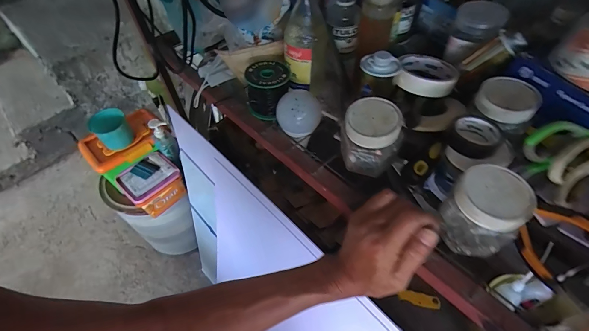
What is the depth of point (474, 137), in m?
0.34
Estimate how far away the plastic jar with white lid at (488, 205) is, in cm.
31.5
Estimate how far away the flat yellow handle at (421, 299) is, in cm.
62.0
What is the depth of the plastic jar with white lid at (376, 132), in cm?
38.2
